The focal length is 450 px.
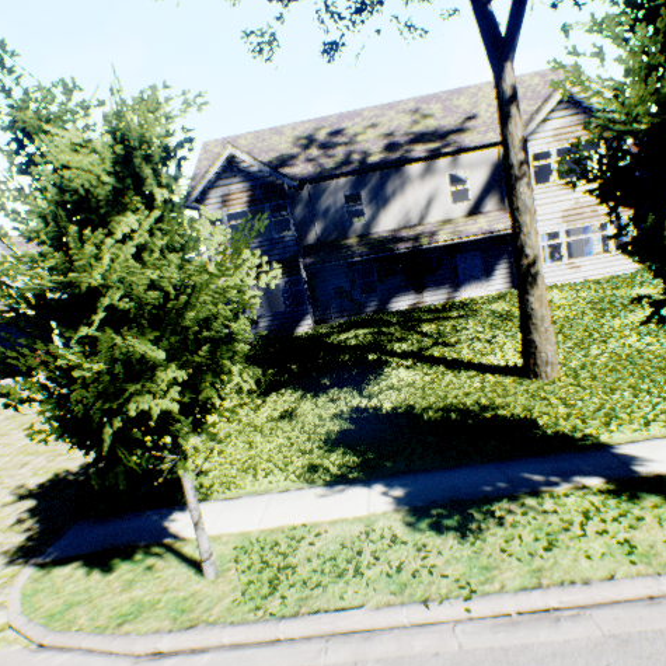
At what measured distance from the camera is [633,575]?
4615 mm

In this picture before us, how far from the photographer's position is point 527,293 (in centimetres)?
1059

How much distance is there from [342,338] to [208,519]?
11009mm

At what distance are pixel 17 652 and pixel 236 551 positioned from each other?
2.66m

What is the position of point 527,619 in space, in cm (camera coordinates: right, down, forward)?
(198, 289, 448)

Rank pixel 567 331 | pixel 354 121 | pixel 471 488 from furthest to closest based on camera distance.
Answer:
pixel 354 121 > pixel 567 331 > pixel 471 488

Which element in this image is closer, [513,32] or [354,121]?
[513,32]

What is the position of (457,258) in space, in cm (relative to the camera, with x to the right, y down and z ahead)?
(608, -361, 2161)

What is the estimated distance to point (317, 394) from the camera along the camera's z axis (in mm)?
12460

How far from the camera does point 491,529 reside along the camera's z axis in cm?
584

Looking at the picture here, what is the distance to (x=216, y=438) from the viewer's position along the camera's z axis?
17.8 ft

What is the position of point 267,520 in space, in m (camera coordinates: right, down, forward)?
(-1.04, 3.00, 7.19)

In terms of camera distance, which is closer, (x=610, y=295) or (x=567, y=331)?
(x=567, y=331)

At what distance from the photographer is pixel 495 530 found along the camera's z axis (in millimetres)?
5719

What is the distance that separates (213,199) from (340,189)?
5.95 meters

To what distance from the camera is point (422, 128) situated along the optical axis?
896 inches

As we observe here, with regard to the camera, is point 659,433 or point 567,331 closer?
point 659,433

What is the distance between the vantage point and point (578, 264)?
20.0 m

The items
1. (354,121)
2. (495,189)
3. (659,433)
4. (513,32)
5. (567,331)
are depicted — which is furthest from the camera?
(354,121)

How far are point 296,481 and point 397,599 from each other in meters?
3.76

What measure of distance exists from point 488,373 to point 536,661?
820cm

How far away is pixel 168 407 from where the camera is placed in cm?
460

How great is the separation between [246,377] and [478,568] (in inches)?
161
